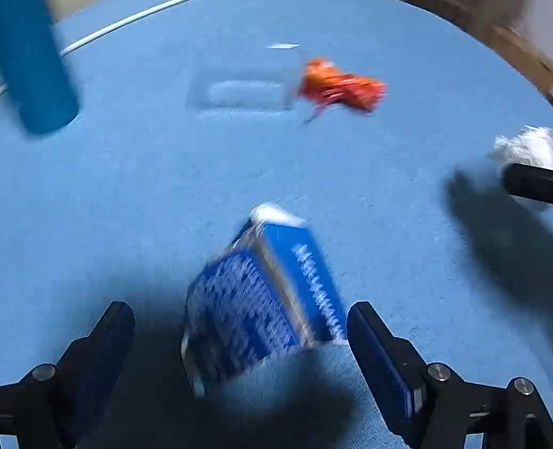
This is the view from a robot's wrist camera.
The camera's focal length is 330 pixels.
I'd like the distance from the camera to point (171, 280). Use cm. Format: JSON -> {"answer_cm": 14.8}
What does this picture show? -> A crumpled blue and white carton lies on a blue surface between dark gripper fingers, with a clear object, a crumpled orange-red item, a crumpled white item and part of a blue cylindrical object around it.
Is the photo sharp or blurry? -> It is somewhat blurry, especially toward the background.
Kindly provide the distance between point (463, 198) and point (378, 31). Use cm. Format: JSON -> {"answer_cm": 25.6}
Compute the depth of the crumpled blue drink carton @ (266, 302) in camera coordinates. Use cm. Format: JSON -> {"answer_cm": 11.6}
